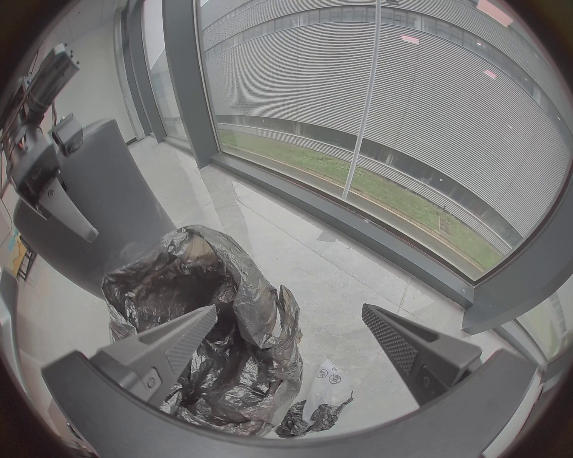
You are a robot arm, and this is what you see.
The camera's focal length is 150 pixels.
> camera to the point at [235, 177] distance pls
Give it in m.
0.741 m
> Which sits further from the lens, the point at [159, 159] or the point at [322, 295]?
the point at [159, 159]
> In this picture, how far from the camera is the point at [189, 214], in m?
0.591 m
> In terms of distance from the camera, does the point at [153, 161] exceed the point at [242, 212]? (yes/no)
yes
